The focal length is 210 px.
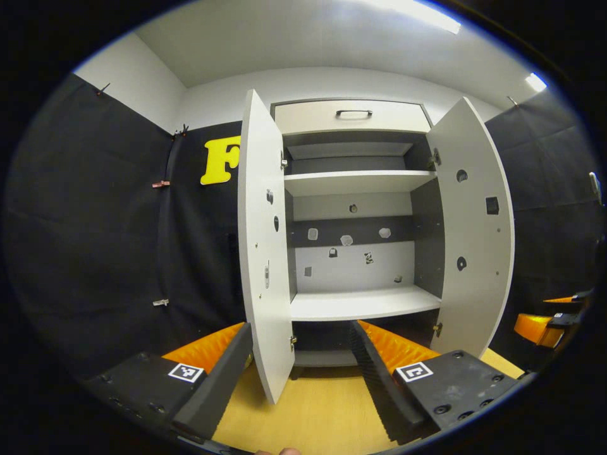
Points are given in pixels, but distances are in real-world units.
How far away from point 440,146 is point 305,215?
1.922 feet

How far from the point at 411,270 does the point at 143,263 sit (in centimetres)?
123.5

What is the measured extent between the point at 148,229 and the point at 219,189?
1.460 feet

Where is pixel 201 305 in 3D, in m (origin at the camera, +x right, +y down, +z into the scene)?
(-0.556, 0.483, 0.927)

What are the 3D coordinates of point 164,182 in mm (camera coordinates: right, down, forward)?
(-757, -285, 894)

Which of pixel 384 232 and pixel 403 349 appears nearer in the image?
pixel 403 349

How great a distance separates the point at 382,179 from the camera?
59.3 cm

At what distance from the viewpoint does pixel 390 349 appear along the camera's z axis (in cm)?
9.2

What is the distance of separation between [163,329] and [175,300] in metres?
0.21

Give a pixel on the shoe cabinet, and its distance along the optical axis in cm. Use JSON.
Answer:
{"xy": [355, 215], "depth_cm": 80.8}

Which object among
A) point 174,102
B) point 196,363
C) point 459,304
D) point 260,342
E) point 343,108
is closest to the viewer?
point 196,363

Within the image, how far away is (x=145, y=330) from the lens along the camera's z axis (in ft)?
2.03

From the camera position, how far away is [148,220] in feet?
2.64

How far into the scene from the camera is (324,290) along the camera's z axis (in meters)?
0.81

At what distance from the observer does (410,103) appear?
0.51 meters

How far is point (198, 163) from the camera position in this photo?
967mm

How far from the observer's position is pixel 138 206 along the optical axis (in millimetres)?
733

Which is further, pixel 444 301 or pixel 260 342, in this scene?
pixel 444 301
